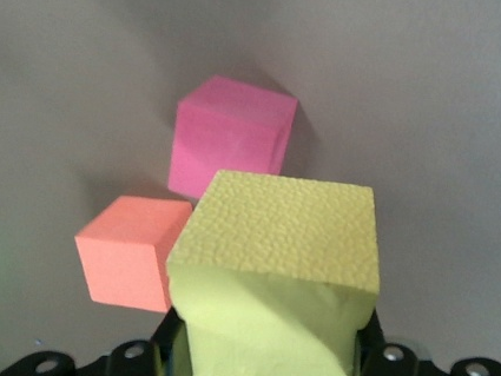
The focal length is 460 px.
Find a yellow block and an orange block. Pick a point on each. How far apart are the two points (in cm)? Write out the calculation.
Yellow block: pixel (272, 264), depth: about 12.3 cm
Orange block: pixel (126, 244), depth: about 31.4 cm
Gap across the image: about 11.8 cm
Depth gap = 31.4 - 12.3 = 19.1 cm
Straight-line distance = sqrt(gap across the image^2 + depth gap^2) = sqrt(11.8^2 + 19.1^2) = 22.5 cm
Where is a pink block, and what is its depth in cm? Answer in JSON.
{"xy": [233, 125], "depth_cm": 25.7}
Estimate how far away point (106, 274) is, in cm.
32.9
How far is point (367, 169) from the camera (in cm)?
31.8
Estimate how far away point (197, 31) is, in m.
0.302
